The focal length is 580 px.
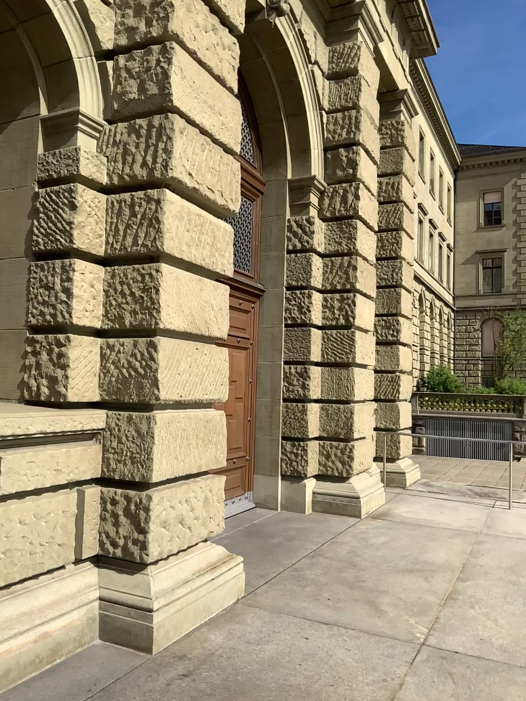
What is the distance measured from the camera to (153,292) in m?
3.95

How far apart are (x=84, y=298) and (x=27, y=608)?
1.92 m

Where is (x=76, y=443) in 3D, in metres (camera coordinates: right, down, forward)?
(-1.20, 0.65, 3.77)

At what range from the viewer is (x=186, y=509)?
166 inches

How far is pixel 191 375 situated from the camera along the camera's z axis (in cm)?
417

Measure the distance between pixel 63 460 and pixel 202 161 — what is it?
7.60 feet

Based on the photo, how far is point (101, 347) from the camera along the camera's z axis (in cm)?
396

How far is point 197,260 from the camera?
426cm

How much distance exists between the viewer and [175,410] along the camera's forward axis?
4047 mm

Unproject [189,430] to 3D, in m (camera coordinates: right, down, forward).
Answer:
(-0.52, 0.62, 4.16)

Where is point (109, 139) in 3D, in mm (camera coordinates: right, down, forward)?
(-1085, -1448, 4137)

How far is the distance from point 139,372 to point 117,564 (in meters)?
1.29

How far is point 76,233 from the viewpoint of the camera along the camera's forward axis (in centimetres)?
401

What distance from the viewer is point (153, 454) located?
3.81 meters

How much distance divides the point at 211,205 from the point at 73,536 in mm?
2505

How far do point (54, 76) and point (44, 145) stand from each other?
1.57 feet

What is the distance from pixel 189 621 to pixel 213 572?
0.38 m

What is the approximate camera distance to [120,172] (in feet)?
13.5
